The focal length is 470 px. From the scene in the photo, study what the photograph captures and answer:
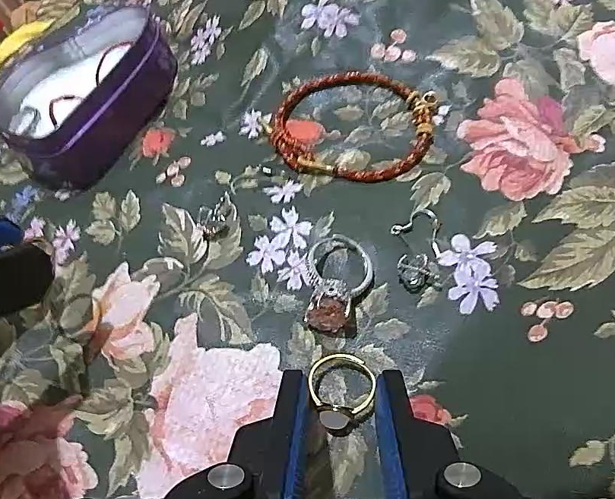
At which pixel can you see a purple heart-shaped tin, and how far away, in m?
[137,74], 0.197 m

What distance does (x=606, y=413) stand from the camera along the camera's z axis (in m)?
0.085

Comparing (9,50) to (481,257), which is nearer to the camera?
(481,257)

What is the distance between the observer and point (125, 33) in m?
0.221

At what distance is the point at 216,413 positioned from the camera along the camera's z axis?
130 mm

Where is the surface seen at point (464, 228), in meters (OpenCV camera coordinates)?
(0.052, -0.007, 0.151)

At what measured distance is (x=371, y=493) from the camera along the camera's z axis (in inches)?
4.21

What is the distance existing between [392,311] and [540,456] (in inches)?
2.51

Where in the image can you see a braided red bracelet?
(388, 165)

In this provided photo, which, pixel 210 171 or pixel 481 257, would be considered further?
pixel 210 171

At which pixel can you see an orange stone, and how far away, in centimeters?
(338,286), 14.7 centimeters

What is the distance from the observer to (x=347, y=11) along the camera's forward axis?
0.196 metres

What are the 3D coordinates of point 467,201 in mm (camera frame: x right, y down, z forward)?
(55, -17, 156)

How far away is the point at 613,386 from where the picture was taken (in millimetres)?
87

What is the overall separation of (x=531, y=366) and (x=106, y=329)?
13.6 cm

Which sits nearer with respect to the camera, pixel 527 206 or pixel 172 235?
pixel 527 206

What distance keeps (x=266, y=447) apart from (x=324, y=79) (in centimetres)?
15.5

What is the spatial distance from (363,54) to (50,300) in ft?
0.540

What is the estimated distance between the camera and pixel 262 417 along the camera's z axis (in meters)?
0.128

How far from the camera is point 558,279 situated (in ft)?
0.393
